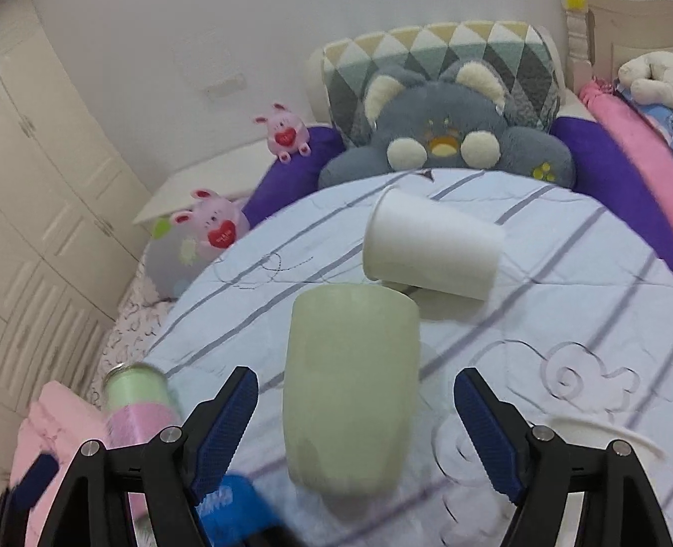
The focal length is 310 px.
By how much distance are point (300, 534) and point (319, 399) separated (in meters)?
0.107

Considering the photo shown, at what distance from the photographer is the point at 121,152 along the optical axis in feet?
4.687

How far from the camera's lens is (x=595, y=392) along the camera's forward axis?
131 mm

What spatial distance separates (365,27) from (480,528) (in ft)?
3.702

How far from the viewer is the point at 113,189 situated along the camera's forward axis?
143.9 centimetres

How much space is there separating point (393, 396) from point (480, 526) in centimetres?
9.8

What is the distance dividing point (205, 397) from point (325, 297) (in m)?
0.159

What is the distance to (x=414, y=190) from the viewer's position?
0.301 metres

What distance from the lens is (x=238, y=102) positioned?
1.095m

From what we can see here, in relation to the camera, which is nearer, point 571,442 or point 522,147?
point 571,442

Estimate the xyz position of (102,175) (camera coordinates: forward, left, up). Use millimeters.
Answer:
(1360, 1372, 588)

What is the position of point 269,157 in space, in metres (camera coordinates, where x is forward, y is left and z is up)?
(1.100, 0.258, 0.439)

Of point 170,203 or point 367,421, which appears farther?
point 170,203

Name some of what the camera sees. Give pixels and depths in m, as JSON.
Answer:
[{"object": "pale green cup", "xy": [352, 392], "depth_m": 0.133}, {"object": "grey plush pillow", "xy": [439, 133], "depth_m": 0.643}, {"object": "white paper cup", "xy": [431, 253], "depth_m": 0.185}]

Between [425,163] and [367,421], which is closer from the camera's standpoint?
[367,421]

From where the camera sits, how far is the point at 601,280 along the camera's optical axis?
171 millimetres

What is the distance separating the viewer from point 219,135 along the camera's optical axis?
126.1 centimetres

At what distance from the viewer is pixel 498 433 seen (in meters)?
0.072
